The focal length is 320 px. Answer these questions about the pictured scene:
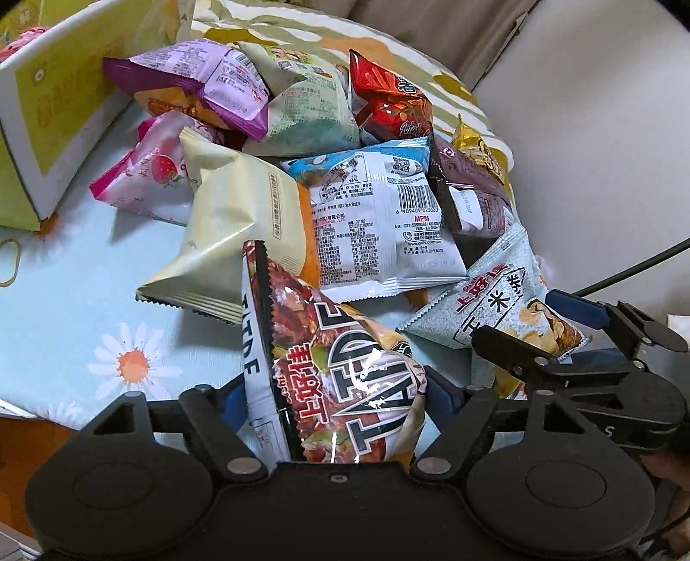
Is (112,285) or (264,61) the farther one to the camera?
(264,61)

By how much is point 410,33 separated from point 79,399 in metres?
1.555

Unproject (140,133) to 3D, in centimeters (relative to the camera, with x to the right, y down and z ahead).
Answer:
(-13.4, -11.2, 16.5)

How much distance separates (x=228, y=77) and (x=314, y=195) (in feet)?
0.349

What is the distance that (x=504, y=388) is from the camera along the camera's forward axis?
18.8 centimetres

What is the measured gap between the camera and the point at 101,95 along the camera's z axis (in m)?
0.147

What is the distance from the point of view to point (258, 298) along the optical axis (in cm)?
11.7

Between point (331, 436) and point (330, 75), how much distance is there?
24.4 cm

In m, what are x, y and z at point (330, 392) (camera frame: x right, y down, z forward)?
(-0.003, 0.032, 0.108)

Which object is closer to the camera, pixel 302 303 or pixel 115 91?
pixel 302 303

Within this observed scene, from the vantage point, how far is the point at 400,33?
1.011 metres

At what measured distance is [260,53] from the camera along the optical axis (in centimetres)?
18.5

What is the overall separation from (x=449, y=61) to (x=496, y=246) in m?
1.454

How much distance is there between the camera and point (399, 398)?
0.113 meters

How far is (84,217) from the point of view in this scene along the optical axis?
163mm

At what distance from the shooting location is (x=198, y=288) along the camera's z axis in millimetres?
131

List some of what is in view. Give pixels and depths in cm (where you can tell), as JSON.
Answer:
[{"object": "light blue daisy cloth", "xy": [64, 311], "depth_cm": 14.0}, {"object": "red-brown chip bag", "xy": [345, 371], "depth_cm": 11.3}, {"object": "cream bag", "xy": [233, 228], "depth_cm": 13.1}, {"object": "white-blue bag", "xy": [379, 224], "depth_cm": 17.9}, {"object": "rubber band", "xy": [10, 263]}, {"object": "purple bag", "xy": [202, 82], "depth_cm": 16.3}]
